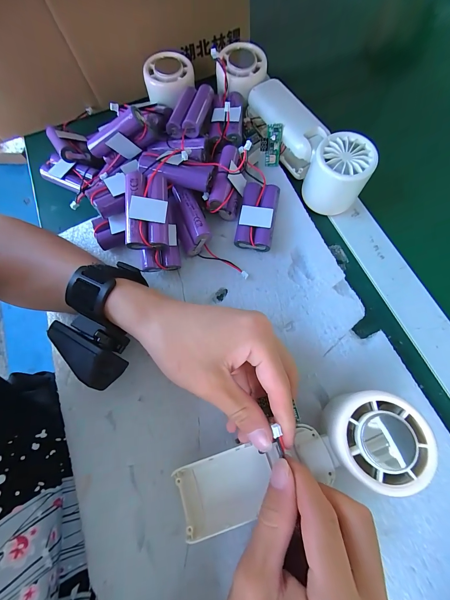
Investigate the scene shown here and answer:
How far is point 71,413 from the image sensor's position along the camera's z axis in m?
0.220

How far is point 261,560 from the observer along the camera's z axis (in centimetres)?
13.1

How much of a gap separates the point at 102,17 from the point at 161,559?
0.489m

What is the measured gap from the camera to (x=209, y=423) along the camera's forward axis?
21.5 cm

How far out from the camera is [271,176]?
0.929ft

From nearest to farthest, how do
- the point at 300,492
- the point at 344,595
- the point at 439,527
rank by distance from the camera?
the point at 344,595, the point at 300,492, the point at 439,527

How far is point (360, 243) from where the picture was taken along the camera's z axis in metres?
0.269

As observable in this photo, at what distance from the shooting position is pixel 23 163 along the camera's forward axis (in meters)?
1.274

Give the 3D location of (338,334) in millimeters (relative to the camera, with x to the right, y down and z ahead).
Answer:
(99, 30, 227)

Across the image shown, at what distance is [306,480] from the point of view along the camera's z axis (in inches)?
5.90

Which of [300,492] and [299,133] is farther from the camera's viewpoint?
[299,133]

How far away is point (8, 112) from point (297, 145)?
341 mm

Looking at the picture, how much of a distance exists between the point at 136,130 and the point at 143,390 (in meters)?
0.245

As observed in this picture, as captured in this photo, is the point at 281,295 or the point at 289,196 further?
the point at 289,196

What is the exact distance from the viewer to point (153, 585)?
180 mm

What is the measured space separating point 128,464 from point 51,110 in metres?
0.402

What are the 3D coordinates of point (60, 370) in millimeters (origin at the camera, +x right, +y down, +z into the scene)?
(-149, 64, 236)

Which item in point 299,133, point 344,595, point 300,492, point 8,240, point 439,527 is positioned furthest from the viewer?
point 299,133

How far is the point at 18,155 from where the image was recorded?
1.266 m

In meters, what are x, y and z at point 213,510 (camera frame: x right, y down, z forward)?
(-0.008, 0.147, 0.181)

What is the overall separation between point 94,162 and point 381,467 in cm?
39.1

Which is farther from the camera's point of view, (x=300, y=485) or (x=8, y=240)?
(x=8, y=240)

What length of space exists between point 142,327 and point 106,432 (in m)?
0.110
